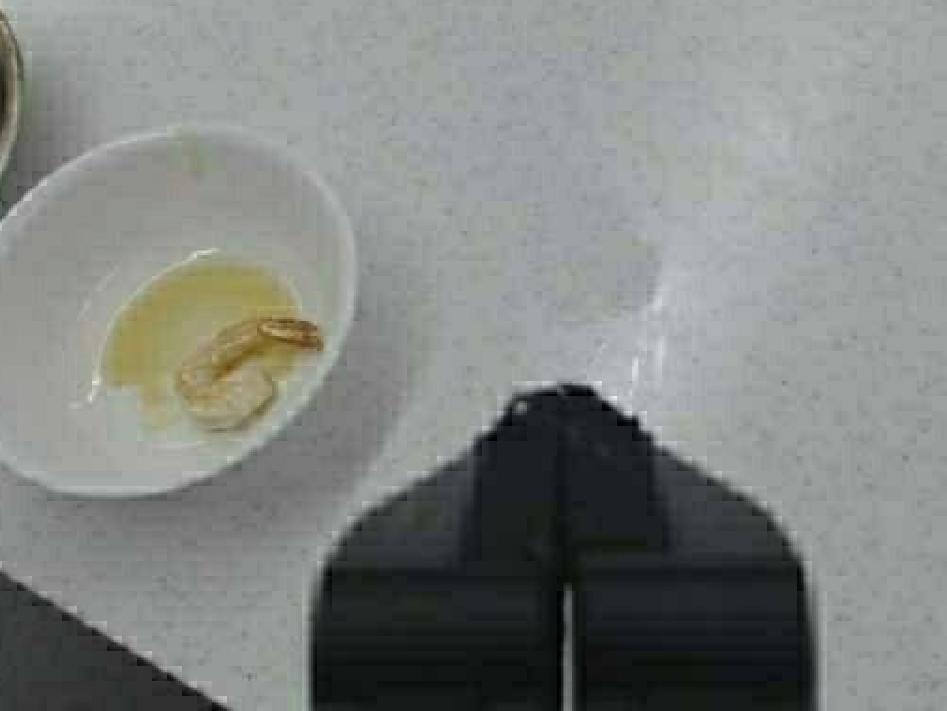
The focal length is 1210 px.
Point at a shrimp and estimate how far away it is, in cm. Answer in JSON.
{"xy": [222, 389], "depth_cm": 42.8}
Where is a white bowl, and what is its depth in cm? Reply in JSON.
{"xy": [150, 201], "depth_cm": 45.1}
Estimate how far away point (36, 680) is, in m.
1.176
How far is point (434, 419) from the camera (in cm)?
43.5
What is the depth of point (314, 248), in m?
0.441
